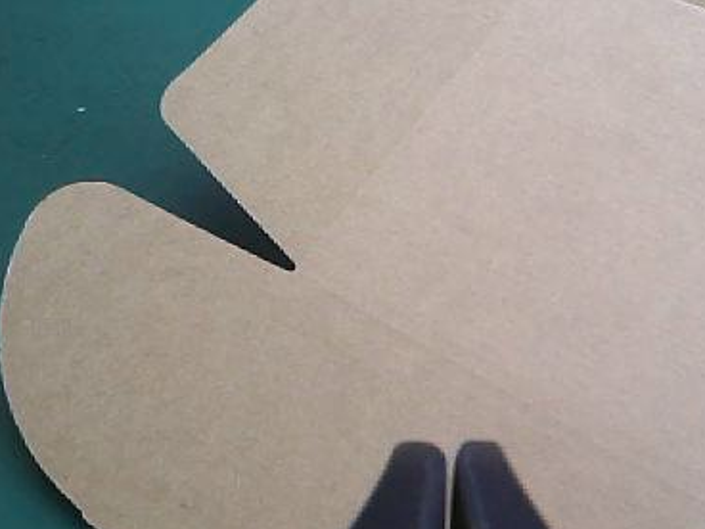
Query: Give me the range from the camera to the surface at column 506, row 528.
A) 14.3 centimetres
B) 9.4 centimetres
C) 21.6 centimetres
D) 6.2 centimetres
Result: B)
Query: Give me the range from the camera to the surface at column 175, row 6.
A) 24.4 centimetres
B) 115.9 centimetres
C) 252.5 centimetres
D) 53.2 centimetres
Result: D)
Query: Give me the range from the camera to the surface at column 140, row 215.
A) 70.6 centimetres
B) 34.7 centimetres
Result: B)
Query: Give me the range from the camera to the surface at column 150, row 77.
A) 26.0 centimetres
B) 47.8 centimetres
C) 7.7 centimetres
D) 14.2 centimetres
Result: B)
Query: Give me the range from the camera to the surface at column 700, row 276.
A) 62.9 centimetres
B) 29.9 centimetres
C) 278.9 centimetres
D) 132.5 centimetres
Result: B)
Query: Give me the range from the camera to the surface at column 569, row 14.
A) 36.7 centimetres
B) 16.9 centimetres
Result: A)
